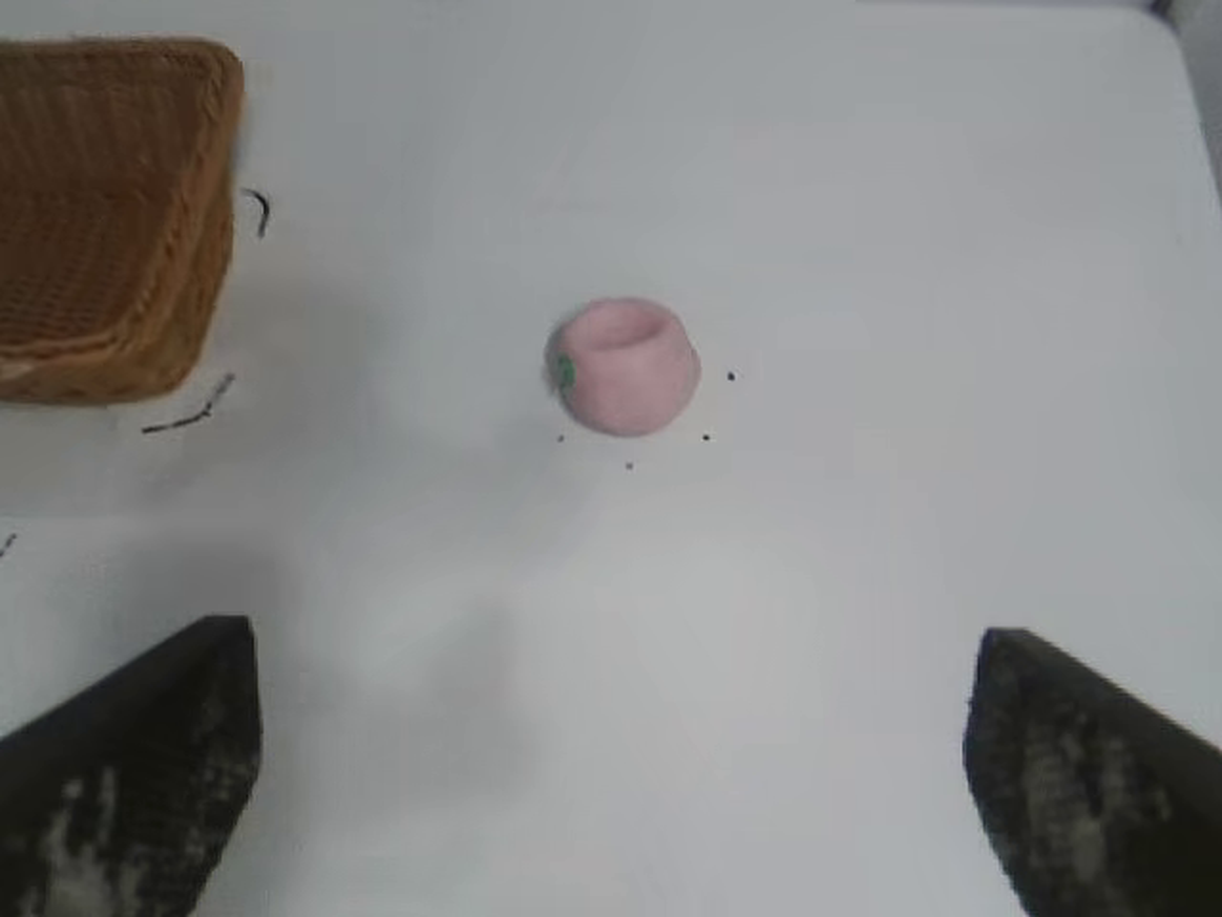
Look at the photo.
gripper aperture needed for the peach?
a: 302 millimeters b: 29 millimeters c: 64 millimeters d: 139 millimeters
c
What's the camera's distance to the basket?
a: 292 millimeters b: 493 millimeters c: 173 millimeters
b
Could you estimate how far the peach is from the camera?
a: 186 millimeters b: 87 millimeters c: 401 millimeters
c
